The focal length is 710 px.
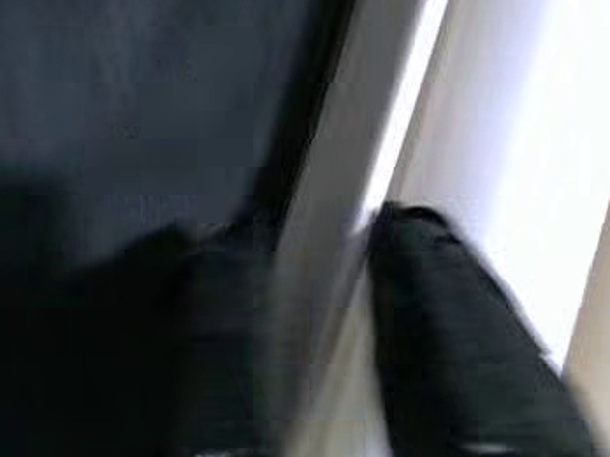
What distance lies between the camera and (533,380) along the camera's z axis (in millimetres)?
69

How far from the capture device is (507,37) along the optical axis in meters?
0.114

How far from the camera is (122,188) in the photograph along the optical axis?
0.117 m

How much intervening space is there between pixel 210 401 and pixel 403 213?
0.147ft

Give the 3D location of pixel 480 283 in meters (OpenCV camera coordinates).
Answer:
(0.019, 0.006, 0.082)

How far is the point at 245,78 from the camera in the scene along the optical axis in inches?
4.94

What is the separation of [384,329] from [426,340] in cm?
1.4

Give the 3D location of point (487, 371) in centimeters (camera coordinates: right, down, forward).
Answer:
(1.7, 1.3, 6.9)

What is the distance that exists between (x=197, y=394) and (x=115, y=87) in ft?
0.223

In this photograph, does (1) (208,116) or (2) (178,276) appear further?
(1) (208,116)

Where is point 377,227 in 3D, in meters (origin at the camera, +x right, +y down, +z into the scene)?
(0.010, 0.000, 0.100)

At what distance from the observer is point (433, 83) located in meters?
0.111

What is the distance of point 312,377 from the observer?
97 mm

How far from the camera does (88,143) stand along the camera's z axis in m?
0.114

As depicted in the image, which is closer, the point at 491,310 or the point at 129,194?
the point at 491,310

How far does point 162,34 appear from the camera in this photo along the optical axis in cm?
11.9

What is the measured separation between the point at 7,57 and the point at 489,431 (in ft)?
0.290

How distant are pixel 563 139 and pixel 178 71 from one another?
0.212 ft

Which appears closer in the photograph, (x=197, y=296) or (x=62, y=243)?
(x=197, y=296)

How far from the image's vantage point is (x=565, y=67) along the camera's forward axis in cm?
11.6

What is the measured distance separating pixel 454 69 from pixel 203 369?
6.8 cm
